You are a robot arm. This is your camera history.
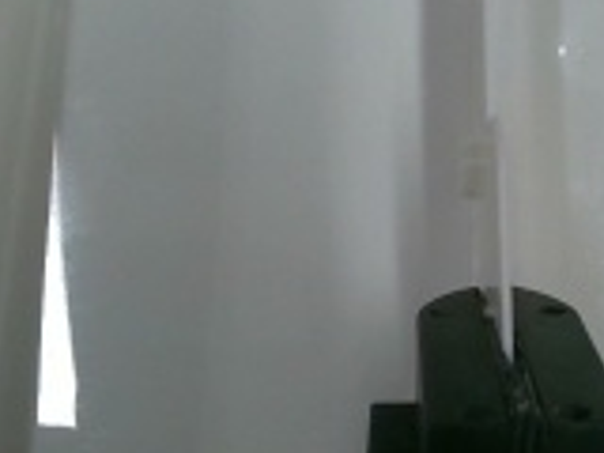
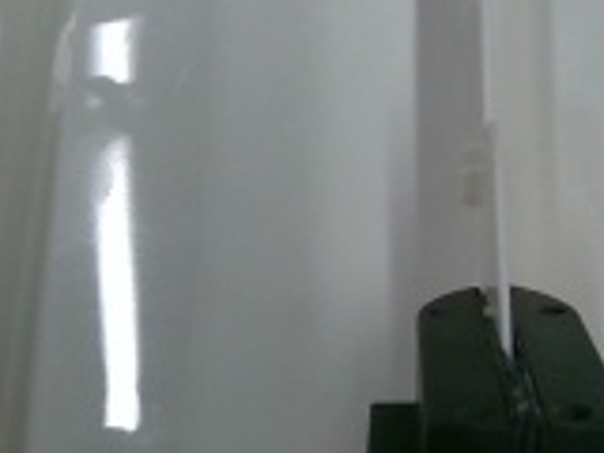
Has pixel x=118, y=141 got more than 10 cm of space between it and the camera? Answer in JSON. {"estimate": true}
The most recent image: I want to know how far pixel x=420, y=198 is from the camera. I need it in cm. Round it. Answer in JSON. {"estimate_cm": 20}
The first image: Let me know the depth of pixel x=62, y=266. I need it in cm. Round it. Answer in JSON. {"estimate_cm": 20}
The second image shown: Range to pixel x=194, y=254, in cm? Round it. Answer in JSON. {"estimate_cm": 21}
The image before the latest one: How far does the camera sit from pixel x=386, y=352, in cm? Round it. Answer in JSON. {"estimate_cm": 19}
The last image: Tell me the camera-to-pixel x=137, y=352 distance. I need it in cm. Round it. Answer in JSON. {"estimate_cm": 20}
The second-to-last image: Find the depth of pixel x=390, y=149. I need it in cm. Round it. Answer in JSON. {"estimate_cm": 20}
